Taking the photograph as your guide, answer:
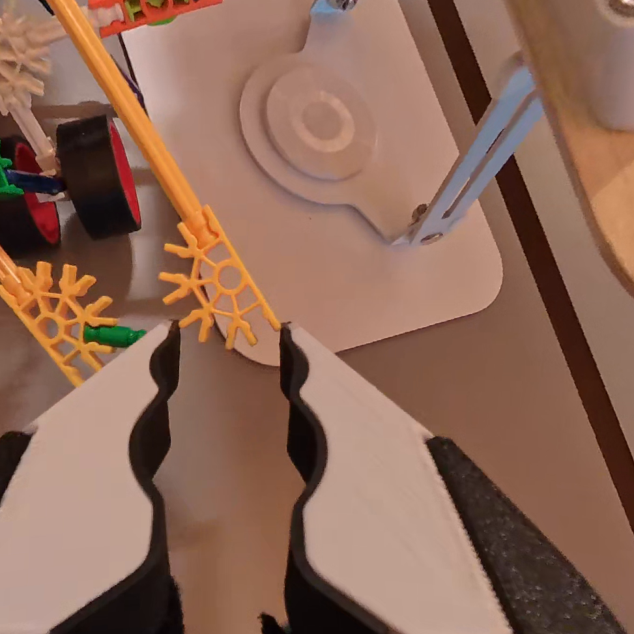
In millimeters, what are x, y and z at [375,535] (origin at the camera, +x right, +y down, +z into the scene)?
(7, 32, 74)

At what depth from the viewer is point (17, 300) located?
140 millimetres

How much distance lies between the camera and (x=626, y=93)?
0.109 metres

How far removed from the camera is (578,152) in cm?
11.8

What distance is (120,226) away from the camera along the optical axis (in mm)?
195

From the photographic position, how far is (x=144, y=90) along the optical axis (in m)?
0.257

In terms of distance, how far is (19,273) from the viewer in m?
0.140

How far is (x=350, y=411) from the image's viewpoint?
3.98 inches

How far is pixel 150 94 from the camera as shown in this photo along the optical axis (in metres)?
0.257

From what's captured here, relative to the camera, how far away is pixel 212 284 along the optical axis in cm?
14.0
